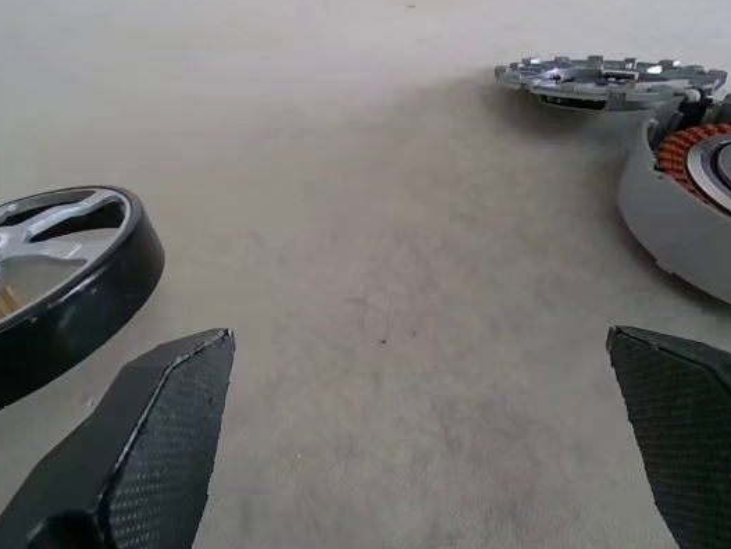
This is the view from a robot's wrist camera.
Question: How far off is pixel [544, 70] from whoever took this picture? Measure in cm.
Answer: 23.7 cm

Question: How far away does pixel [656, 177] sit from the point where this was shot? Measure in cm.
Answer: 16.6 cm

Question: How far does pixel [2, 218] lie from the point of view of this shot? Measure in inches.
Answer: 5.8 in

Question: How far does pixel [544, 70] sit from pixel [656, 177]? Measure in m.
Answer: 0.093 m

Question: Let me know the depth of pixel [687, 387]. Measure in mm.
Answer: 77 mm

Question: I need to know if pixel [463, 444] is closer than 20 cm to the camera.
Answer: yes

